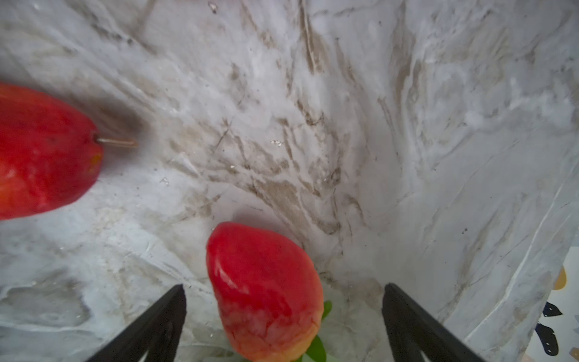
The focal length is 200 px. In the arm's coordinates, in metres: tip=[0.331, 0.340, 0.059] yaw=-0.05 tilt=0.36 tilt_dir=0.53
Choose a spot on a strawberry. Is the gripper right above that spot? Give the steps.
Strawberry: at (260, 282)
Spot straight below the gripper: (282, 294)
Offset right in the image ≈ -0.009 m
Offset up in the image ≈ 0.007 m
Image right, in the arm's axes = (cos(yaw), sin(yaw)) = (cos(-0.05), sin(-0.05)) = (0.999, -0.050)
Image up, in the arm's axes = (-sin(yaw), cos(yaw)) = (0.050, 0.999)
Move = offset right * image right + offset up * image up = -0.009 * (0.999, -0.050) + 0.007 * (0.050, 0.999) = (-0.009, 0.007) m
Goal = tip + move = (0.331, 0.340) + (-0.009, 0.007) = (0.322, 0.347) m
Length of the move = sqrt((-0.009)^2 + 0.007^2) = 0.011 m
Lined up (within 0.02 m)? 0.011 < 0.02, so yes
